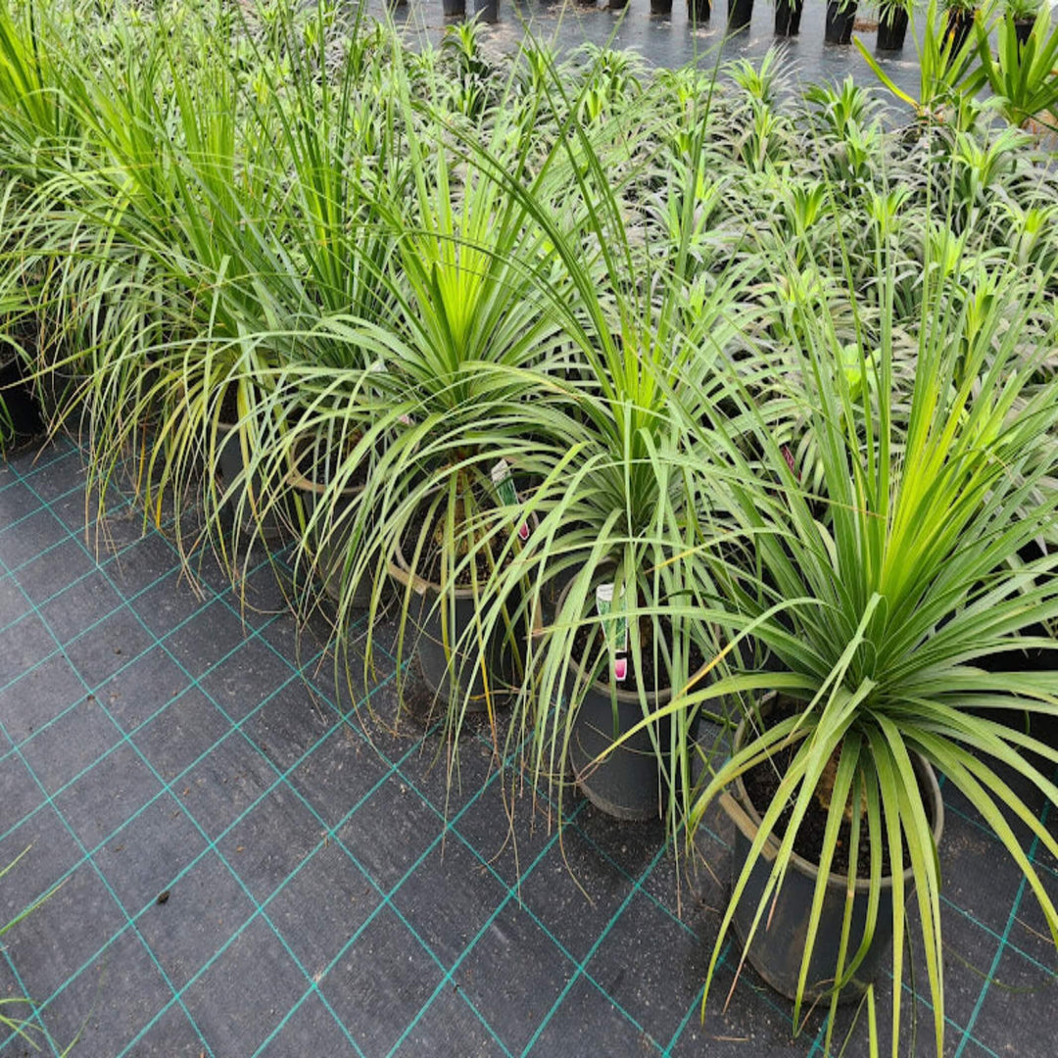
Input: What's the z-distance of the white plant label near [615, 630] from the camera? I need it in m. Return JSON.
Output: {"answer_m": 1.36}
Input: Estimate the distance from the camera to the potted ponytail palm near [624, 498]. I need it in m. Return JSON.
Output: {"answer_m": 1.48}
Input: Point [987, 859] is how far from the camera? I need it in m. Return JSON.
Output: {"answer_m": 1.64}
Input: Depth reading at point [564, 818]? I need it in m. Return JSON.
Output: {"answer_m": 1.70}
Input: dist the potted ponytail palm near [624, 498] to the white plant label near [615, 630]? I need it in m. Return JSON.
Output: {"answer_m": 0.19}
